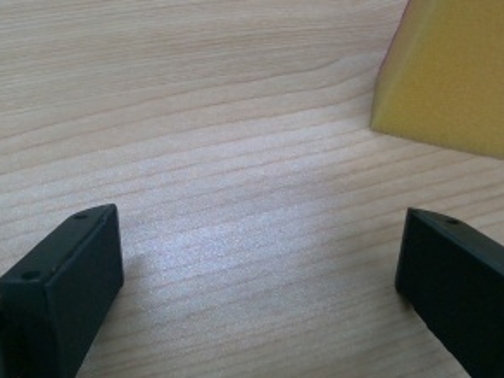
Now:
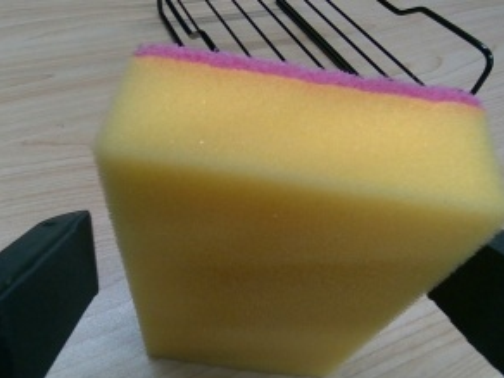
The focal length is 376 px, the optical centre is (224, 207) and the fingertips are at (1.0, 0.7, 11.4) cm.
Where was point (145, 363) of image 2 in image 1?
[368, 137]
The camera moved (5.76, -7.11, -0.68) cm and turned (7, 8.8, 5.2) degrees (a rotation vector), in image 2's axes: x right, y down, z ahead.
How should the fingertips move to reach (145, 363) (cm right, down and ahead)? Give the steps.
In image 1: (368, 137)
Lens distortion: small
Without the rotation = (368, 137) rotated by (-7, -8.8, -5.2) degrees = (299, 176)
Shift in y = 176 - 363 = -187 px
Pixels from centre = 176 - 207 = -31 px
Depth = (focal length × move down - pixels from centre × move ahead) / shift = (376 × (-7.11) - (-31) × (-0.68)) / (-187) = (-2673.36 - 21.08) / (-187) = -2694.44 / (-187) = 14.4 cm
Right of the camera = (x - centre x) × depth / focal length = (145 - 224) × 14.4 / 376 = -3.0 cm
Down from the camera = (y - centre y) × depth / focal length = (363 - 207) × 14.4 / 376 = 6.0 cm
Offset = (right, down, depth) - fingertips = (-3.0, 6.0, 14.4) - (1.0, 0.7, 11.4) = (-4.0, 5.3, 3.0) cm
Between the fingers? no
